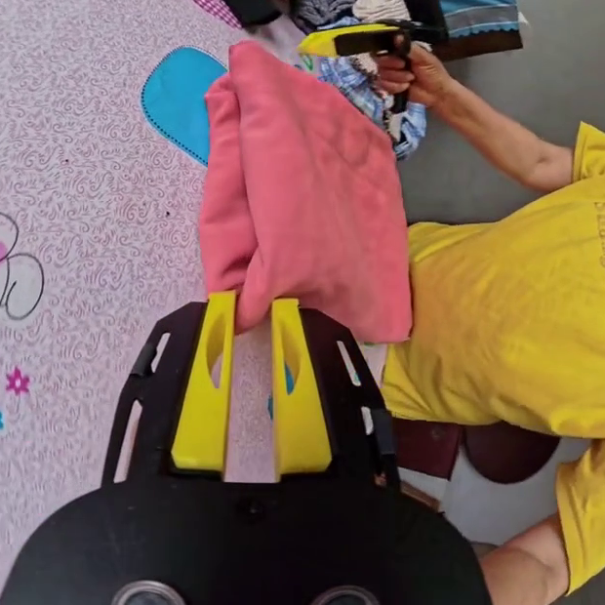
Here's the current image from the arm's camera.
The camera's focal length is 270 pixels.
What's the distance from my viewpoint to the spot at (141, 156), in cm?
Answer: 16.4 cm
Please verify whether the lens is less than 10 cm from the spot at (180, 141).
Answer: No
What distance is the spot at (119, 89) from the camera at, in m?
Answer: 0.141 m
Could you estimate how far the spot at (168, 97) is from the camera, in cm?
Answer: 17.7 cm
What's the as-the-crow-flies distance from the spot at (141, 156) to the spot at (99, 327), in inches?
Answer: 5.1 in
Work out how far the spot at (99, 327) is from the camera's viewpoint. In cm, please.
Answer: 14.5 cm
